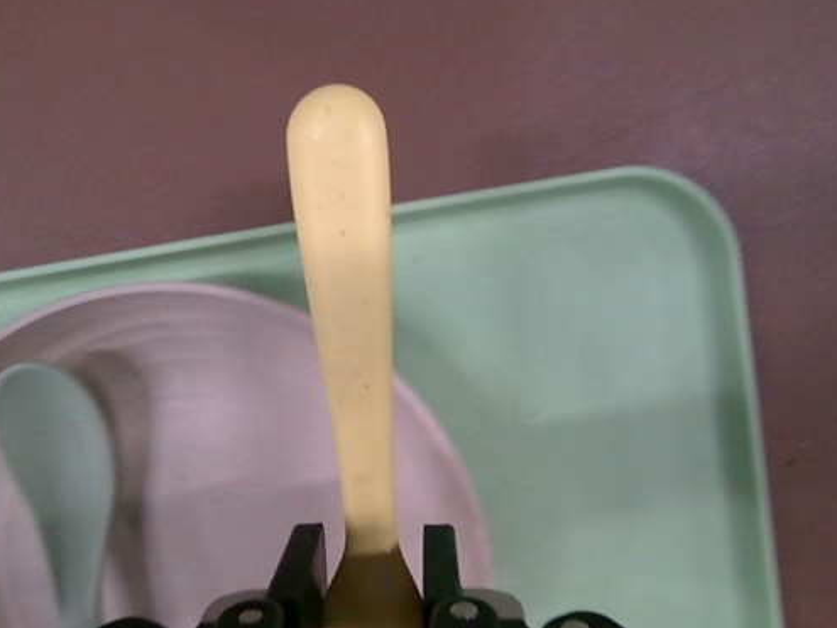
Tell me the distance between the spoon seen at (49, 429) and the plate seen at (203, 376). Give it in mm.
Answer:
Approximately 51 millimetres.
What is the longest dimension of the spoon seen at (49, 429) in mm?
Answer:
Approximately 75 millimetres.
